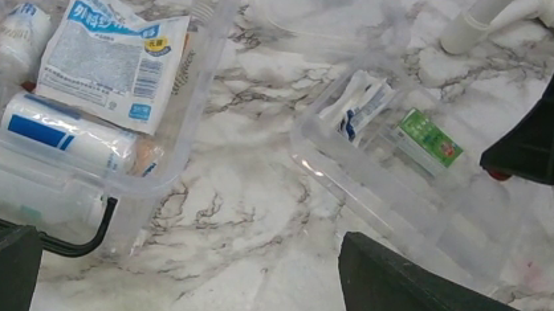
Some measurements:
**Question:** Assuming grippers parked at each side edge of the image and the closer one picks things up, will the left gripper pick up the green packet @ x=419, y=136?
**Answer:** no

**Question:** Trading the positions of the long white packet @ x=110, y=61 and the green packet @ x=419, y=136, which of them, the green packet @ x=419, y=136 or the long white packet @ x=110, y=61, moves to the right?
**Answer:** the long white packet

**Question:** For the long white packet @ x=110, y=61 to come late in a sideways sweep across the picture, which side should the sweep start on, left or right?
**Answer:** right

